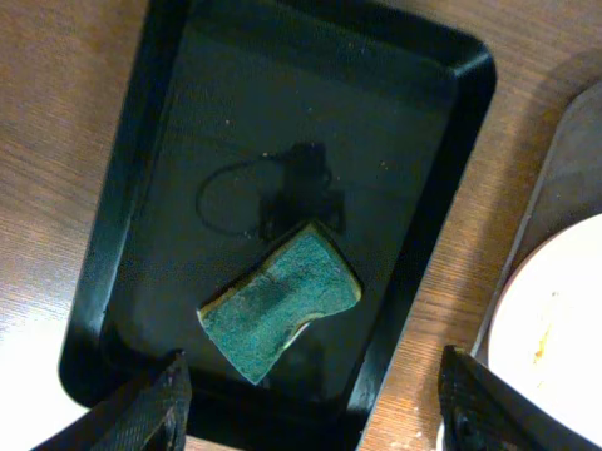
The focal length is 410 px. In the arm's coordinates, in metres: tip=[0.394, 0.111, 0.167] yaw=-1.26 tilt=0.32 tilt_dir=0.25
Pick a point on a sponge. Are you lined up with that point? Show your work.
Sponge: at (300, 287)
Going straight down, the gripper lands at: (310, 249)
Gap right in the image ≈ -0.006 m
Gap up in the image ≈ -0.023 m
Image right, in the arm's axes = (cos(yaw), sin(yaw)) = (cos(-1.26), sin(-1.26)) = (0.306, -0.952)
Image up, in the arm's axes = (-sin(yaw), cos(yaw)) = (0.952, 0.306)
Move = gap right · image right + gap up · image up = -0.006 · (0.306, -0.952) + (-0.023) · (0.952, 0.306) = (-0.024, -0.001) m
Target = tip + move = (0.394, 0.111) + (-0.024, -0.001) = (0.370, 0.110) m
Length of the move = √((-0.024)² + (-0.001)²) = 0.024 m
Lined up (within 0.02 m)? 0.024 ≥ 0.02, so no
